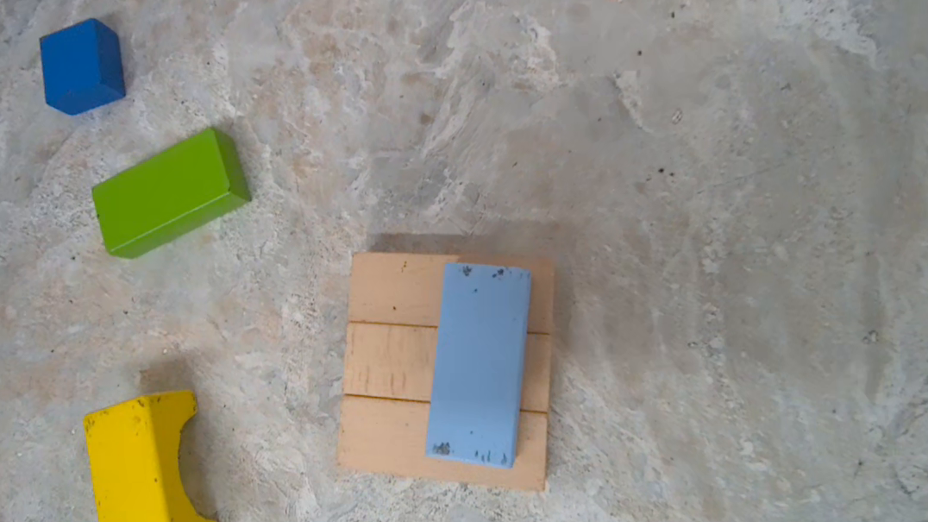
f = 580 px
Operator: Check whether the green bar measures more than 6 cm from side to side. Reply YES or NO.
Robot: NO.
Operator: What length does the green bar have, in centimeters? Roughly is fine. Number only.
Robot: 6
